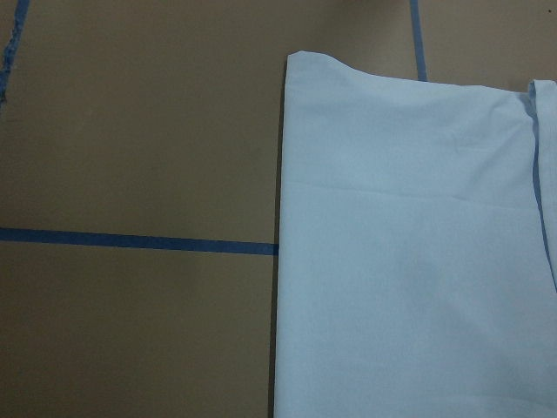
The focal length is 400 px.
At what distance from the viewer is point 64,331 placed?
294mm

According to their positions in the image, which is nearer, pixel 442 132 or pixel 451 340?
pixel 451 340

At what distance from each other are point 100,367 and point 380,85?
0.357 metres

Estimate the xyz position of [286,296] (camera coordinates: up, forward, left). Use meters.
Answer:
(-0.069, 0.327, -0.006)

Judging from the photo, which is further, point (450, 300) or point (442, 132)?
point (442, 132)

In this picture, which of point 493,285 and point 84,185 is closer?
point 84,185

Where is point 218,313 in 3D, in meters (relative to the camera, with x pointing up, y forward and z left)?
(-0.079, 0.317, 0.047)

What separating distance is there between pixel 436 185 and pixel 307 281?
15.9cm

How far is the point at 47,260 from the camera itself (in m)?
0.307

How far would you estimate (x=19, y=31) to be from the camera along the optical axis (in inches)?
14.35

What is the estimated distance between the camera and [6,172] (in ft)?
1.060

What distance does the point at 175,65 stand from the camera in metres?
0.381

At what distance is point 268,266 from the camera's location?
33.5 centimetres

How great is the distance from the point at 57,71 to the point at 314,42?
0.810 feet

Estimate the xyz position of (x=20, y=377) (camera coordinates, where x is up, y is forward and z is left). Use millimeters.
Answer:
(-116, 280, 180)

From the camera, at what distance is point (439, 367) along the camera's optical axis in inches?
12.96

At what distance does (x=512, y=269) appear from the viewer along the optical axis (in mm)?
370

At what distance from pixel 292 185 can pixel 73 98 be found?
0.206 meters

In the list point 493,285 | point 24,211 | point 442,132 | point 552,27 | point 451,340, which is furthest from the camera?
point 552,27

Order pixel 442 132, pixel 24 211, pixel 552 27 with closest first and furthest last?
pixel 24 211
pixel 442 132
pixel 552 27

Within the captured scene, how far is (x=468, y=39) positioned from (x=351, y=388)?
15.56 inches

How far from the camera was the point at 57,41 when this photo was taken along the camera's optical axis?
0.368m

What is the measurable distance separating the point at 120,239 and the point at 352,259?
19.1 cm
